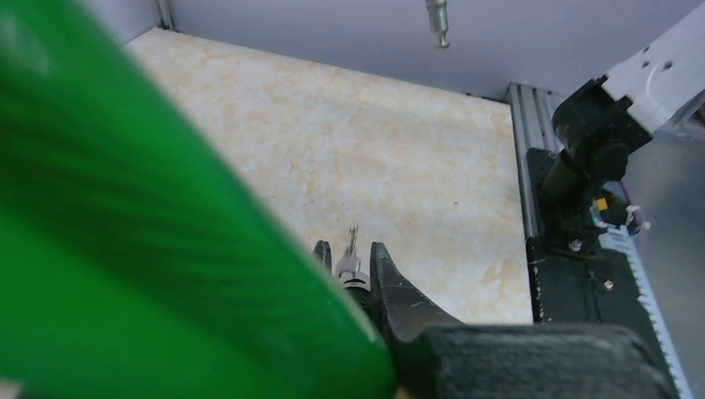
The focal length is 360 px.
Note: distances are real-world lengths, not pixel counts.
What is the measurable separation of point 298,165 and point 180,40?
42.5cm

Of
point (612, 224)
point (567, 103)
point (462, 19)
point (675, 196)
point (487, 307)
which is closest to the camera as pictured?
point (487, 307)

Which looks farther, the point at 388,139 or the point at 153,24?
the point at 153,24

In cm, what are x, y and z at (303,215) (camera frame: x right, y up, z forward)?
(-6.4, -1.9, 41.8)

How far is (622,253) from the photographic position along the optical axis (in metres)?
0.423

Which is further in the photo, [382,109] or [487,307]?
[382,109]

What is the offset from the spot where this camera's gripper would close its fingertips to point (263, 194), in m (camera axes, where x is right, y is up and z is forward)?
(-0.114, 0.026, 0.285)

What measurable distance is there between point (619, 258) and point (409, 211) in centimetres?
25.2

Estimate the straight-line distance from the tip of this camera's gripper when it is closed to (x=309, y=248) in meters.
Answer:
0.248

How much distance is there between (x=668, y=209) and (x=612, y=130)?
22.7 cm

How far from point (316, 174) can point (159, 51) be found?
425mm

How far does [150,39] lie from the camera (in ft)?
2.210

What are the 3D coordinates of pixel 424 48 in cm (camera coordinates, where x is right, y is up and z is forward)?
(12.7, 29.0, 68.8)

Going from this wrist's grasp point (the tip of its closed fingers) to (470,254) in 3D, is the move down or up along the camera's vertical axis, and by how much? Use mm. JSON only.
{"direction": "down", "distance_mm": 43}

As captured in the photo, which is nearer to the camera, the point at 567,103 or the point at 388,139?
the point at 567,103

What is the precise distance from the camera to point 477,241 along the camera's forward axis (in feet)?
1.381

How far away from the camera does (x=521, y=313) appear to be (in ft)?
1.189

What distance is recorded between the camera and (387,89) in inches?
25.10

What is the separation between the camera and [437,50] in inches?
27.01

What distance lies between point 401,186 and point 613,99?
245mm

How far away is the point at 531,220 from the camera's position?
449 millimetres

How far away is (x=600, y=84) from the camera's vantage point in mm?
378

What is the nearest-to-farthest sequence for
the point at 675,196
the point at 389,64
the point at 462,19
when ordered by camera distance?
the point at 675,196, the point at 462,19, the point at 389,64

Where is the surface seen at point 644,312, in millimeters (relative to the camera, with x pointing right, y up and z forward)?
(299, -119, 371)

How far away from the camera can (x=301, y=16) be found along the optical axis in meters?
0.699

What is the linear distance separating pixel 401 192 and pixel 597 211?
25.9cm

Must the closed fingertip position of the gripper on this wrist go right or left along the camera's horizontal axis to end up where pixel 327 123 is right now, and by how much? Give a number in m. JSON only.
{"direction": "left", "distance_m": 0.047}
